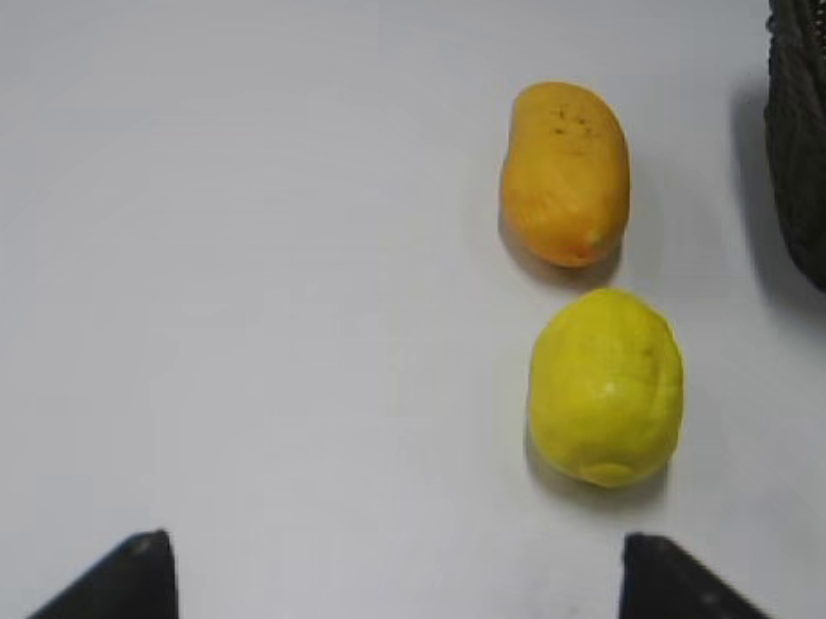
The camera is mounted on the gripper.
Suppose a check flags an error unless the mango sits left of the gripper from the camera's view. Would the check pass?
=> No.
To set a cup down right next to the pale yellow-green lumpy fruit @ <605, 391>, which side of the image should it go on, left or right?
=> Right.
